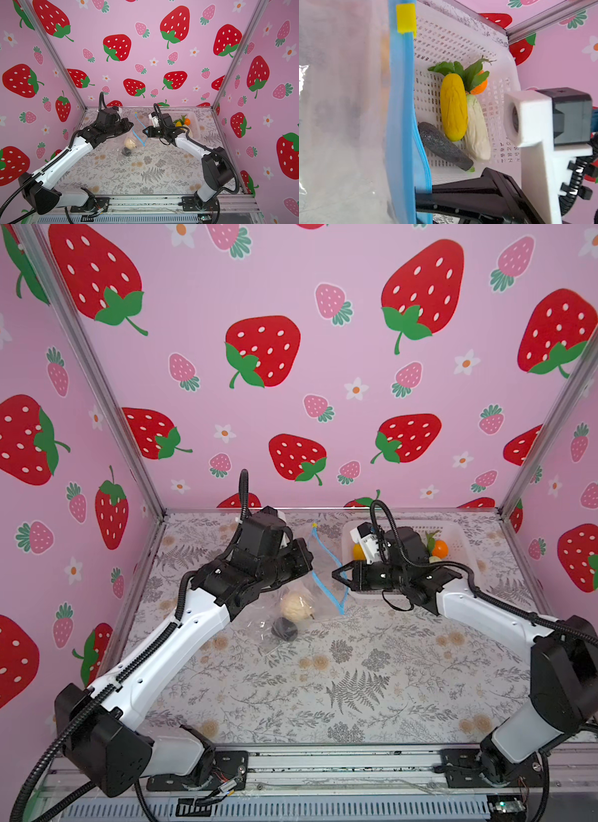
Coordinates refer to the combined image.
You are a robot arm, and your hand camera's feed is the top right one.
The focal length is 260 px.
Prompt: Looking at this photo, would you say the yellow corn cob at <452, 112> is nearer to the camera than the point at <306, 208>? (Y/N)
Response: N

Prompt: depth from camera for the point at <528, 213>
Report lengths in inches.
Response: about 7.6 inches

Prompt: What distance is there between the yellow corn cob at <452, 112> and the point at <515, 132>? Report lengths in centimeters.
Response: about 31.7 centimeters

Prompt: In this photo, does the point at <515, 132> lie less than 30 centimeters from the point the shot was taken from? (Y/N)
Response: Y

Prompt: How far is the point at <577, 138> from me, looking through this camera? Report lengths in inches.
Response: about 6.8 inches

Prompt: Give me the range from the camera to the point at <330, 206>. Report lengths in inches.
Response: about 13.2 inches

